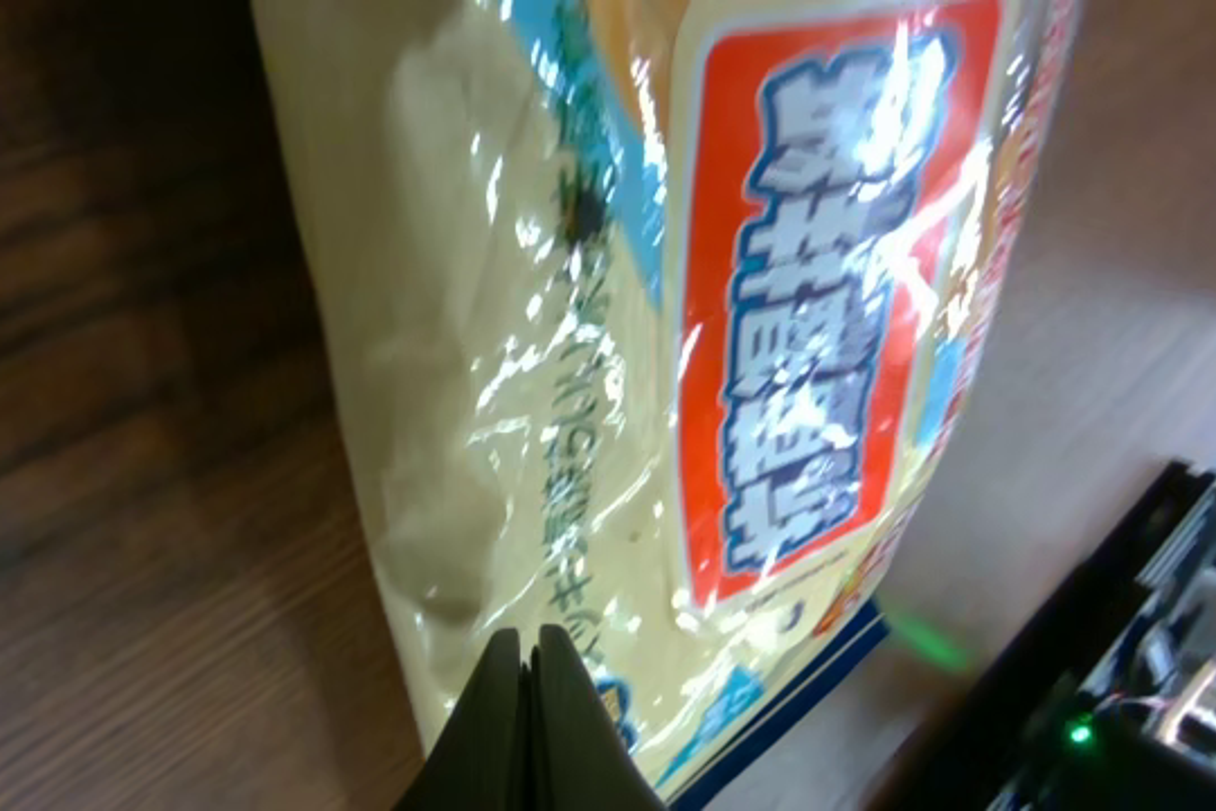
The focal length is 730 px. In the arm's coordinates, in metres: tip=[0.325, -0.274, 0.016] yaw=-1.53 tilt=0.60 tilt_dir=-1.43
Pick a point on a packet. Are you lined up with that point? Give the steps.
Packet: pixel (660, 203)
Going straight down, the gripper lands at: (431, 561)
Error right in the picture: about 0.018 m
Error up in the picture: about 0.057 m
Picture right, in the arm's axes = (cos(yaw), sin(yaw)) = (cos(-1.53), sin(-1.53)) = (0.041, -0.999)
Picture up, in the arm's axes = (-sin(yaw), cos(yaw)) = (0.999, 0.041)
Move = error right * picture right + error up * picture up = 0.018 * (0.041, -0.999) + 0.057 * (0.999, 0.041) = (0.058, -0.016) m
Goal = tip + move = (0.325, -0.274) + (0.058, -0.016) = (0.383, -0.290) m
Distance to move = sqrt(0.058^2 + (-0.016)^2) = 0.060 m
Lined up (within 0.02 m)? 0.060 >= 0.02, so no
